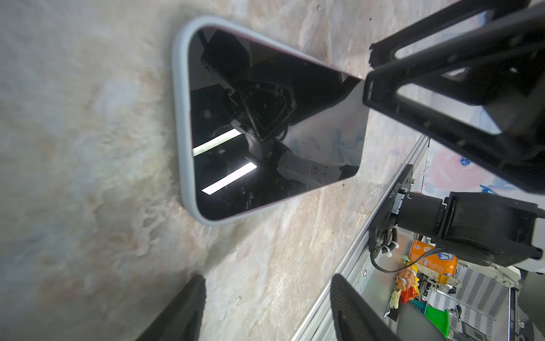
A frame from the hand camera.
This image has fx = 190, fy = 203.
Operator: Measure the straight-line distance from pixel [246, 261] to pixel [299, 311]. (Unit: inches)
Robot: Somewhere around 4.2 inches.
Operator: What's the depth of pixel [246, 261] in this frame, in inches?
Robot: Close to 4.6 inches.
Operator: Depth check: is pixel [116, 267] in front of pixel [299, 311] from the camera's point of view? Reply YES or NO.
Robot: YES.
Operator: State how much farther from the camera pixel [362, 282] is than pixel [121, 193]. (Unit: inches)
Robot: Something like 9.4 inches.
Operator: Nearer to camera: pixel [387, 92], or pixel [343, 212]?
Robot: Pretty sure it's pixel [387, 92].
